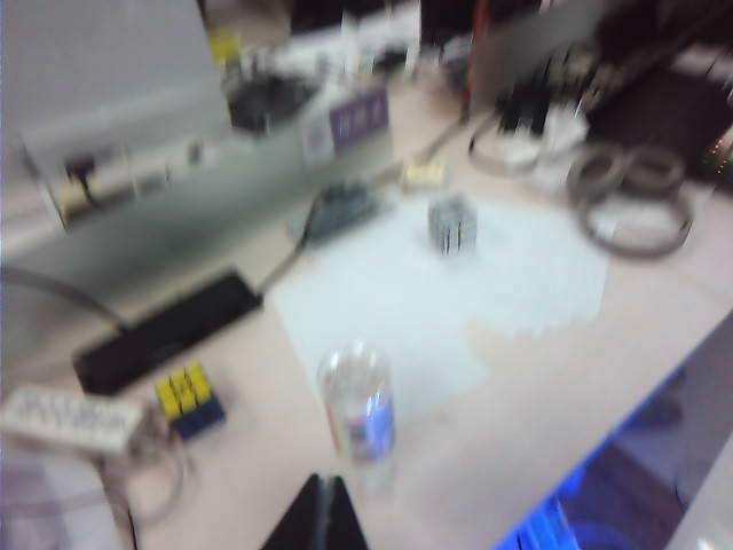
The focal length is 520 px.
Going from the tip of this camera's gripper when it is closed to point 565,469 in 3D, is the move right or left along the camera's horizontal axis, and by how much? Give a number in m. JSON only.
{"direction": "right", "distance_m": 0.216}

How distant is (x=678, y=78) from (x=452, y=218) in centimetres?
65.8

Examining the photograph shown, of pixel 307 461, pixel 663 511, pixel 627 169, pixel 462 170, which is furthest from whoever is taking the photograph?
pixel 663 511

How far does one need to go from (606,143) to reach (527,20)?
30.4cm

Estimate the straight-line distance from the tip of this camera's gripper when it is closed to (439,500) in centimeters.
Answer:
51.7

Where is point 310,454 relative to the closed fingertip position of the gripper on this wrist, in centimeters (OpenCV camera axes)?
(-6.8, 17.3, 52.3)

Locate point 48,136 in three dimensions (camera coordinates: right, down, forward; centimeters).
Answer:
(-49.2, -21.0, 78.5)

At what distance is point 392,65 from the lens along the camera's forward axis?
1208 mm

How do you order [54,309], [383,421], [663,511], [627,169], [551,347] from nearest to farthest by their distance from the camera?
1. [383,421]
2. [551,347]
3. [54,309]
4. [627,169]
5. [663,511]

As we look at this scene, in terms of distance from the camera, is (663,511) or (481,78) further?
(663,511)

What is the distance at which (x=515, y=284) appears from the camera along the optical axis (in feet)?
2.52

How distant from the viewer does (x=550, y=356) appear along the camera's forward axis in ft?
2.21

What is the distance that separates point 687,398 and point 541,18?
1049mm

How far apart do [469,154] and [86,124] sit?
66.1cm

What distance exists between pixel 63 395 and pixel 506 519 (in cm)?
55.7

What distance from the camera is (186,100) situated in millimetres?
843

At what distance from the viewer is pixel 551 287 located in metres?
0.76

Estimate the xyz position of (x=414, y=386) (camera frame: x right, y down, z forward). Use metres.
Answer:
(0.048, 0.142, 0.666)

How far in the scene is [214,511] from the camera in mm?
583

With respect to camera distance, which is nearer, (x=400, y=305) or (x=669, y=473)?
(x=400, y=305)

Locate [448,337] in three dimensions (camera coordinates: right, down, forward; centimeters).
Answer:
(9.9, 8.4, 71.5)

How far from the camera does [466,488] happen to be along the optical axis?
56.9 cm

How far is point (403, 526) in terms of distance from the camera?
1.800ft

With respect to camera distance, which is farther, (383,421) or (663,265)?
(663,265)

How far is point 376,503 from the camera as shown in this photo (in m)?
0.57

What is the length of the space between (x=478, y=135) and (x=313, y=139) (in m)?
0.37

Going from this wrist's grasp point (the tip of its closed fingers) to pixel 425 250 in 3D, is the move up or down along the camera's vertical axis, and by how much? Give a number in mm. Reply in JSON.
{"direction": "up", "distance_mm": 80}
